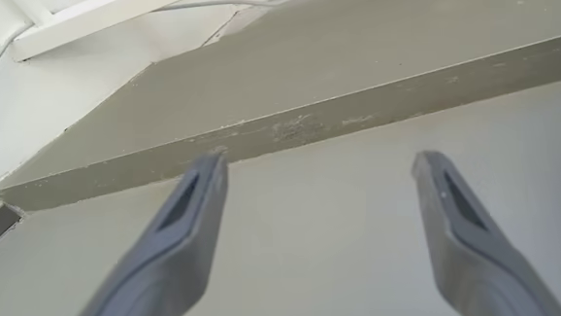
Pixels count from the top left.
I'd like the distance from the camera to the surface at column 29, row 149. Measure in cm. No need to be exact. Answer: It's about 89 centimeters away.
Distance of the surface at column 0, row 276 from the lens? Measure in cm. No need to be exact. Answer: Somewhere near 84 centimeters.
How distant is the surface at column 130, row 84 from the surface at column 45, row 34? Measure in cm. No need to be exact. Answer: Roughly 19 centimeters.
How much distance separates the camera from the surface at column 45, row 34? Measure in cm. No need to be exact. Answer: It's roughly 77 centimeters from the lens.
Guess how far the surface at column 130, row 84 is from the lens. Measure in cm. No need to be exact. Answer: Looks like 93 centimeters.
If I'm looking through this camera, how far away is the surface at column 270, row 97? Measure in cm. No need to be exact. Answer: 70 centimeters.
